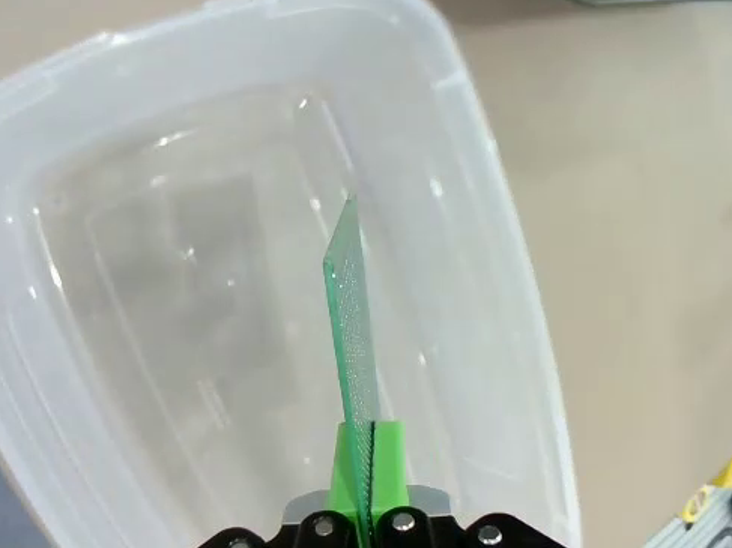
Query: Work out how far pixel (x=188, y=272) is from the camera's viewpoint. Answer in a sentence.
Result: Judging by eye, pixel (x=188, y=272) is 0.270 m from the camera.
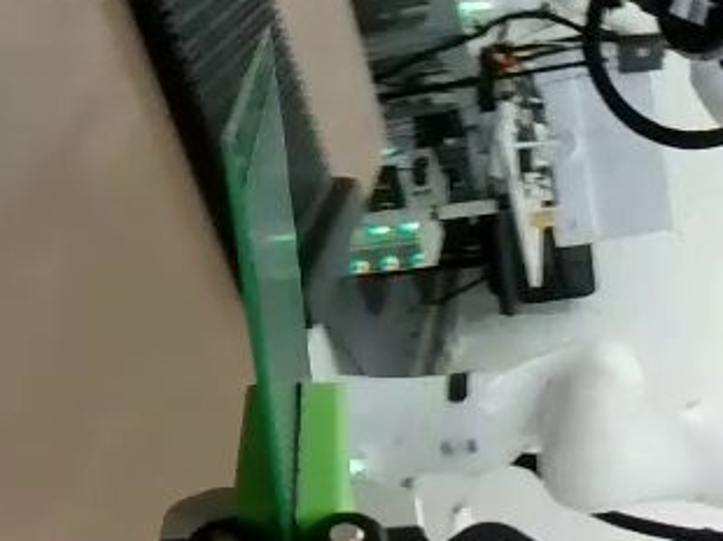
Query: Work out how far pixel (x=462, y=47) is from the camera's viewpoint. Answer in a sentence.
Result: Judging by eye, pixel (x=462, y=47) is 2.375 m from the camera.
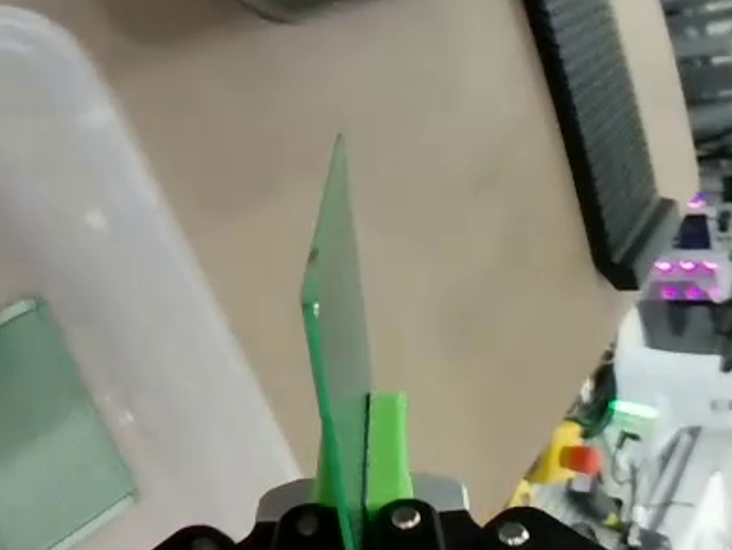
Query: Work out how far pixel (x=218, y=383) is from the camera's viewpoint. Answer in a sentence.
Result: Judging by eye, pixel (x=218, y=383) is 0.271 m from the camera.
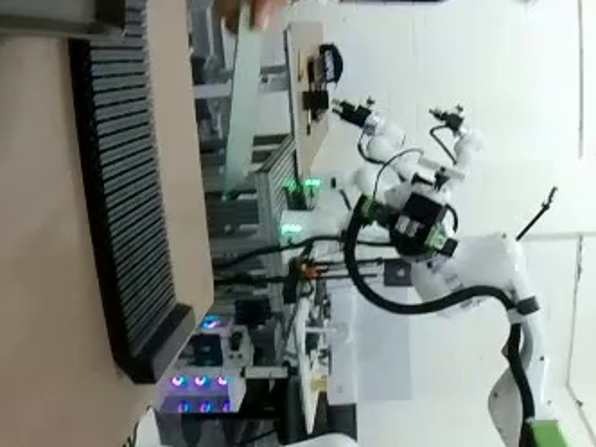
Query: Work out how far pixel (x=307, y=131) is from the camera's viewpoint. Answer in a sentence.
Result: Judging by eye, pixel (x=307, y=131) is 2.680 m from the camera.
